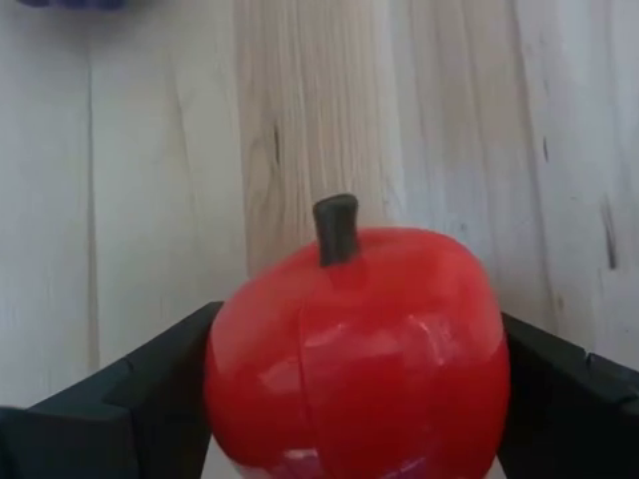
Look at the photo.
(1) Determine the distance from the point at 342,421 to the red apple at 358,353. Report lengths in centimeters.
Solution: 1.0 cm
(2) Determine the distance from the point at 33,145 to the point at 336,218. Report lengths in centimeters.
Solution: 10.2 cm
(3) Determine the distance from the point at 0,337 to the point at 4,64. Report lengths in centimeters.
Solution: 8.1 cm
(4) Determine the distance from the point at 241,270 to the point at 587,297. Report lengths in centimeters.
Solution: 9.0 cm
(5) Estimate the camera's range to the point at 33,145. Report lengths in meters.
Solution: 0.123 m
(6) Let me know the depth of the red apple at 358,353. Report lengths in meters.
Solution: 0.063 m
